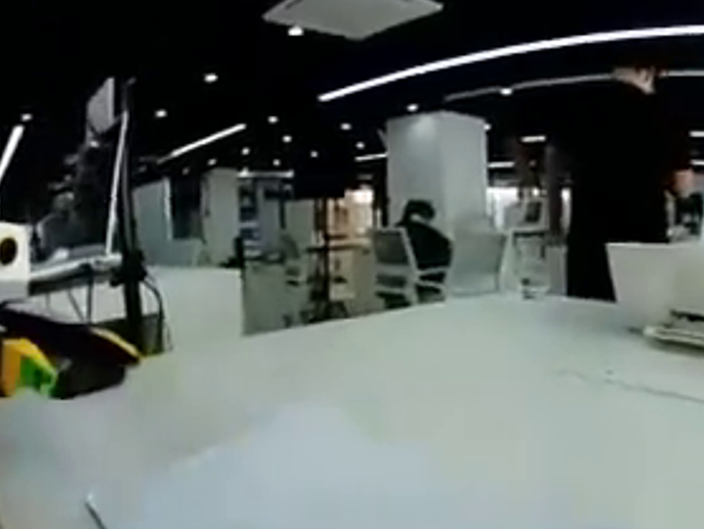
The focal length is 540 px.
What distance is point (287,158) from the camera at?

About 5592 mm

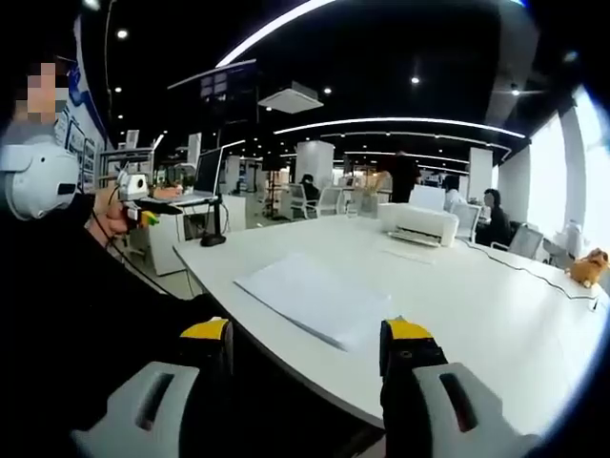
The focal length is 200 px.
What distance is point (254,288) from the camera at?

About 407 mm

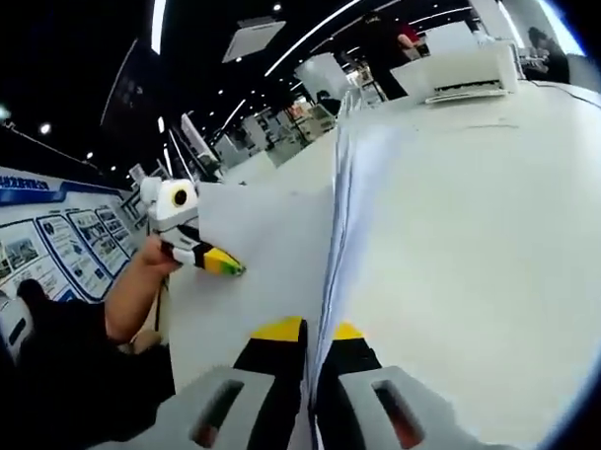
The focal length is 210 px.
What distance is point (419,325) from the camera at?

About 101 mm

